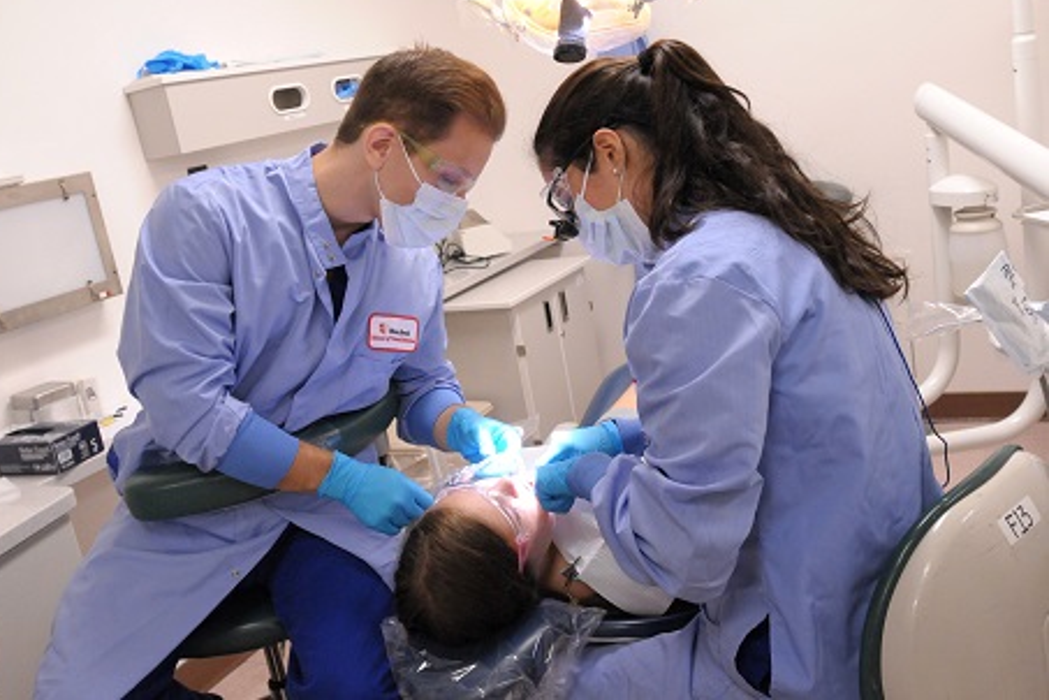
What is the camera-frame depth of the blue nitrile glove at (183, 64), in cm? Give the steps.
Edges: (137, 73), (220, 64)
Physical size across the line of sight ≈ 22.7 cm
Size in the image = √((220 − 137)² + (73 − 64)²) = 83 px
Focal length ≈ 950 px
Distance from the camera = focal length × physical size / size in the image = 950 × 22.7 / 83 = 259.8 cm
